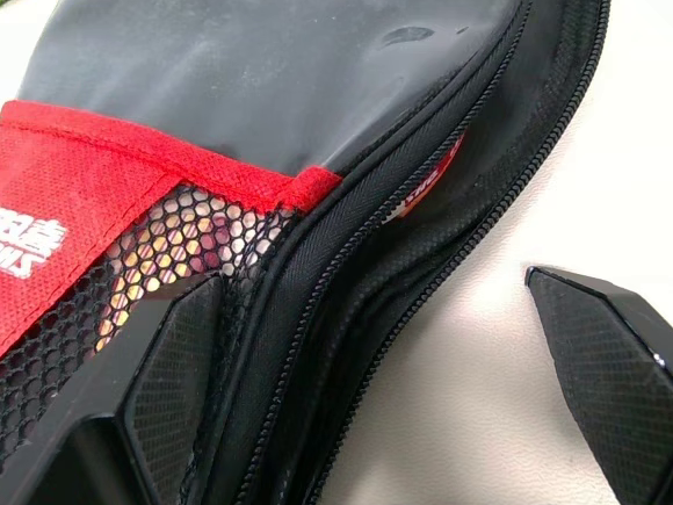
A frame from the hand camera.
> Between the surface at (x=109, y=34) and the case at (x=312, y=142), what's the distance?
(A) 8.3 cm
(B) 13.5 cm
(A)
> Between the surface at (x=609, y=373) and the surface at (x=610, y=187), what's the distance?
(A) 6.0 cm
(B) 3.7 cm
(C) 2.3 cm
(A)
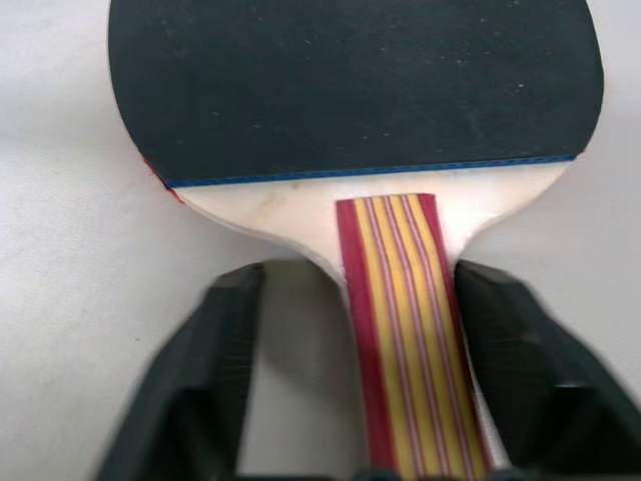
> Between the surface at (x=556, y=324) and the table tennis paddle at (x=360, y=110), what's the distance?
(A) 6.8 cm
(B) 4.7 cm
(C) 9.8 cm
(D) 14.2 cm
(A)
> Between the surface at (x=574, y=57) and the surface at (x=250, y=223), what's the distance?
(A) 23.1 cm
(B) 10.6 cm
(B)
